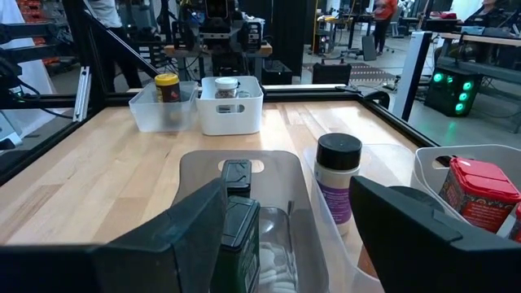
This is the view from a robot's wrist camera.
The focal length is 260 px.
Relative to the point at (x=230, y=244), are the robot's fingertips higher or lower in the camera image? The robot's fingertips are higher in the camera image.
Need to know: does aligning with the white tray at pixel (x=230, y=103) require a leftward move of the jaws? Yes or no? Yes
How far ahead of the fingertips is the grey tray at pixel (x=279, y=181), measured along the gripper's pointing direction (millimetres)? The axial distance from the jaws to the grey tray at pixel (x=279, y=181) is 202 millimetres.
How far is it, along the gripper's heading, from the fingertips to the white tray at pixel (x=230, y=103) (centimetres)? Along the tool axis, the white tray at pixel (x=230, y=103) sits beyond the tool tip by 42.1 centimetres.
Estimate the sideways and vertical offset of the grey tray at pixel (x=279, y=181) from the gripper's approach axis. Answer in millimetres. Aligning the claw with the grey tray at pixel (x=279, y=181) in the tool frame takes 15 millimetres to the right and 101 millimetres down.
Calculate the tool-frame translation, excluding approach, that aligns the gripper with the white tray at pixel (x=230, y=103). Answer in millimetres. The alignment correction needed for the white tray at pixel (x=230, y=103) in the end effector's frame is 67 millimetres to the left and 46 millimetres down.
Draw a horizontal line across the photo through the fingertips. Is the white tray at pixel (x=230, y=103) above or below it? In the photo, the white tray at pixel (x=230, y=103) is above the fingertips.
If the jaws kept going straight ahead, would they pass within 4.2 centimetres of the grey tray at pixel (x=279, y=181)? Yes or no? No
